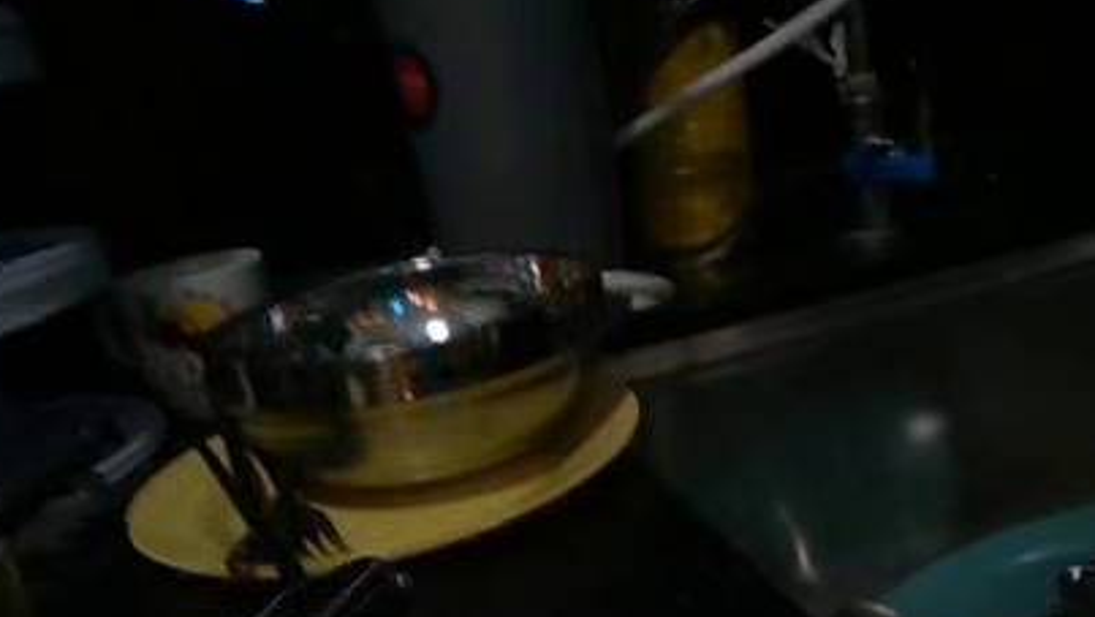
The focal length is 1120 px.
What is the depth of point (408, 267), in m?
0.529
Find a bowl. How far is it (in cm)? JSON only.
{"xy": [427, 368], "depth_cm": 40.6}
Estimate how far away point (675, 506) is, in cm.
41.7
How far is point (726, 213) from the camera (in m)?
0.722
